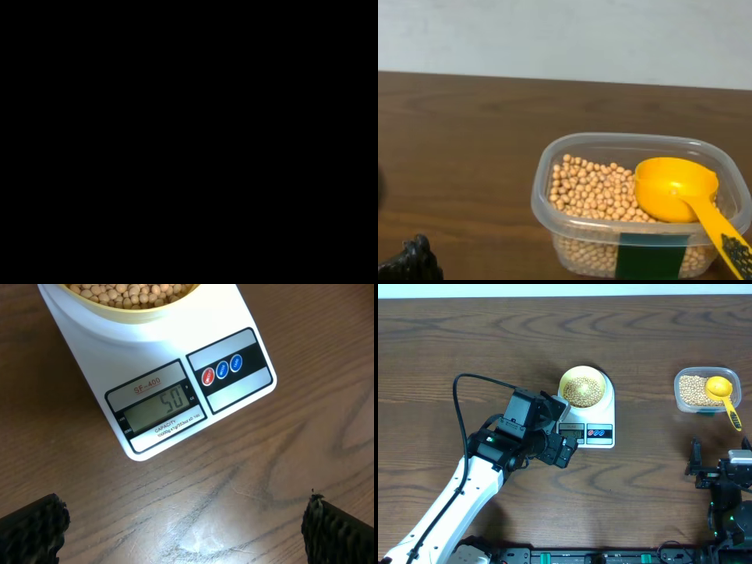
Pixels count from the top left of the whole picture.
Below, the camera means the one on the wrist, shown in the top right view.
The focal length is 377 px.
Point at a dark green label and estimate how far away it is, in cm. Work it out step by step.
Pixel: (651, 259)
Edges: (617, 260), (682, 262)
Apparent span = sqrt((682 - 617)^2 + (262 - 260)^2) = 65 px
True span ≈ 4.6 cm
Depth = focal length * true span / apparent span = 377 * 4.6 / 65 = 26.7 cm
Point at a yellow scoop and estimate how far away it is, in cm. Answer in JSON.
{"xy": [675, 188], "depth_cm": 27.7}
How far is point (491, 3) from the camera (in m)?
0.546
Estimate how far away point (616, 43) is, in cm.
59.4
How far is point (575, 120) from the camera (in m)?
0.505
